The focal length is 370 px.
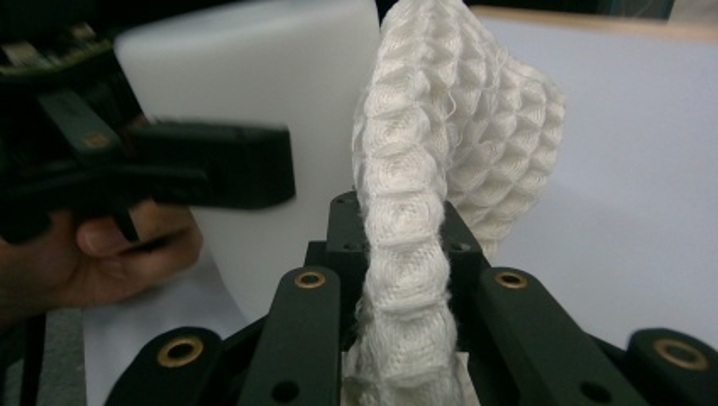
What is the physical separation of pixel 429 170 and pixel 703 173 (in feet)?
0.73

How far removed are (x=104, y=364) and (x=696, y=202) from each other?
331mm

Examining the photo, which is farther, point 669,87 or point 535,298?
point 669,87

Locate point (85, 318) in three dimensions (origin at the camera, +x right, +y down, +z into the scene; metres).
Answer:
(-0.169, 0.072, 0.226)

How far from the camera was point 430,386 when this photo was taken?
68 millimetres

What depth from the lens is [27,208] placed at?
0.11 m

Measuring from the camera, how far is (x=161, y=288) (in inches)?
9.14

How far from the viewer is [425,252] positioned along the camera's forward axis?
0.07 m

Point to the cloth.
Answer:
(474, 110)

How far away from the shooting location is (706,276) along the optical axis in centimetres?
16.4

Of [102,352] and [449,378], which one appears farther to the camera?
[102,352]

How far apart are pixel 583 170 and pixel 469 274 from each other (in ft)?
0.63

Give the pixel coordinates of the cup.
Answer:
(256, 76)

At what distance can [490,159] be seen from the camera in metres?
0.14

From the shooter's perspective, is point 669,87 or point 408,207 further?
point 669,87

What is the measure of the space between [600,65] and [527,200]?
0.838ft

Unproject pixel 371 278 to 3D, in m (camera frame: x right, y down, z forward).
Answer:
(0.003, 0.015, 0.075)

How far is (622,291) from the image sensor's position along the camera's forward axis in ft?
0.55

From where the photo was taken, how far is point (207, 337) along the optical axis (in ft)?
0.20
